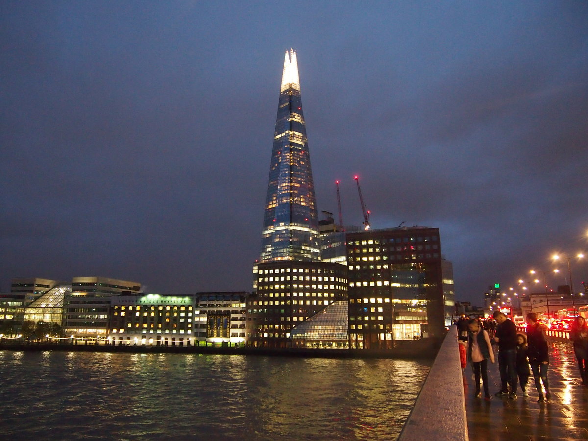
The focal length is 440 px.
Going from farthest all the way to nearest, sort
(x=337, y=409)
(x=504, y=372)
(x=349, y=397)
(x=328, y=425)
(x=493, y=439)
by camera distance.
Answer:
(x=349, y=397) → (x=337, y=409) → (x=328, y=425) → (x=504, y=372) → (x=493, y=439)

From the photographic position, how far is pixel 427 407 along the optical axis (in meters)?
6.14

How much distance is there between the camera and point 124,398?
183 ft

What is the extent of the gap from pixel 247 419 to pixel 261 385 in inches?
918

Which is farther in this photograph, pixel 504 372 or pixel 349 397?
pixel 349 397

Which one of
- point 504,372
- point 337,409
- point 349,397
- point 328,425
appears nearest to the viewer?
point 504,372

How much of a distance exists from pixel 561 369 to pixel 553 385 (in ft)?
17.1

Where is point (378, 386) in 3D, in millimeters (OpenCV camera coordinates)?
(12191, 24062, 63719)

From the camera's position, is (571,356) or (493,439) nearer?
(493,439)

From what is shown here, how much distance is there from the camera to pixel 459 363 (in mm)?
11406

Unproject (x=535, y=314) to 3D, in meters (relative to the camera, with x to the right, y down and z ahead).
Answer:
(7.13, 2.77, 12.95)

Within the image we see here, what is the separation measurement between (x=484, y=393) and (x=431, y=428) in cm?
758

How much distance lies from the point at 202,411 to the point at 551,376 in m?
39.0

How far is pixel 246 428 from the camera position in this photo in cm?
3928

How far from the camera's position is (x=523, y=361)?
42.2ft

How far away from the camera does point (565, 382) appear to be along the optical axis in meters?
14.5

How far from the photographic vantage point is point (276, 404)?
4994cm

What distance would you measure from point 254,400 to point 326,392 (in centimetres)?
1058

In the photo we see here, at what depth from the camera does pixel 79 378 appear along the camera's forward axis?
7456 cm

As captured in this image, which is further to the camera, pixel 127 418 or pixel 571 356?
pixel 127 418

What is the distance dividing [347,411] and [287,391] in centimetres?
1664

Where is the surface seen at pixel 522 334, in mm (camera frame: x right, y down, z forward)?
(6641, 3331, 12789)

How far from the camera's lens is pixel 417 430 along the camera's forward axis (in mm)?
5148
